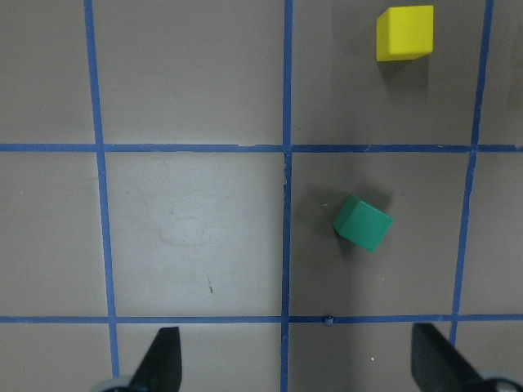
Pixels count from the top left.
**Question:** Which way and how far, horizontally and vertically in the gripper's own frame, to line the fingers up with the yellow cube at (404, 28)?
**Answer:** right by 13.9 cm / up by 21.3 cm

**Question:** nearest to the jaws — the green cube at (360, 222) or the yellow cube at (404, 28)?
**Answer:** the green cube

